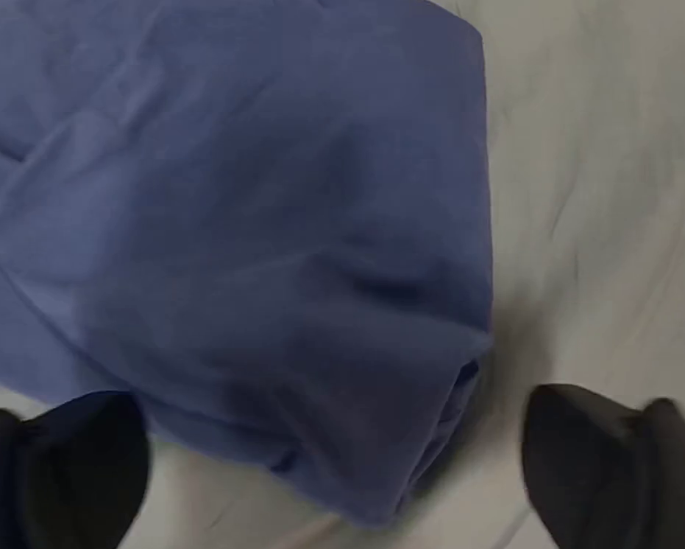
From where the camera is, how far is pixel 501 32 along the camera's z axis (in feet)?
0.495

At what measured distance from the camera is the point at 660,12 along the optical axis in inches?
5.71

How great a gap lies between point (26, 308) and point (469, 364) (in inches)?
8.48

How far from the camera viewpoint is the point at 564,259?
5.03 inches

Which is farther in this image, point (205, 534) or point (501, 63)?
point (501, 63)

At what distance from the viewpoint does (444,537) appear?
0.113 metres

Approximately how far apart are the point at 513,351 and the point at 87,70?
23.7 cm

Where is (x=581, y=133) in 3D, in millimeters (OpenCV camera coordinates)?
(92, -50, 136)

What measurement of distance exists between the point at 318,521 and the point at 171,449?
0.196ft

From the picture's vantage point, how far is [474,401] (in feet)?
0.402

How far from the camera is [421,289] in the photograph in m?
0.166

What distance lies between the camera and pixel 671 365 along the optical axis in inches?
4.49

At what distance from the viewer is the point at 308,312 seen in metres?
0.165

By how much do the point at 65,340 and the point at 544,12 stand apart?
0.910ft

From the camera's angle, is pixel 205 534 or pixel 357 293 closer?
pixel 205 534

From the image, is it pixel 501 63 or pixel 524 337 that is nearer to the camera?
pixel 524 337

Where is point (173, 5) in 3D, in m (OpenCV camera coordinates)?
(-0.085, -0.131, 0.167)

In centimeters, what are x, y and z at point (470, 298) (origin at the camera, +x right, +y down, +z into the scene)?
(4.5, 0.9, 14.4)

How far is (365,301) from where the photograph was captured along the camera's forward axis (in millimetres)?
167

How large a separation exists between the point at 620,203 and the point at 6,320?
29.2cm

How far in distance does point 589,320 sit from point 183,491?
14.4cm
